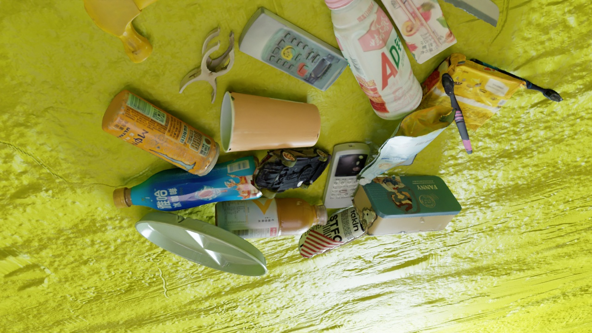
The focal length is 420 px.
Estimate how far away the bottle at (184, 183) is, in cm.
63.7
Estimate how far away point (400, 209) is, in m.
0.696
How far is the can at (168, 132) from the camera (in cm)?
55.9
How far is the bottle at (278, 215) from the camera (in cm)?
72.2
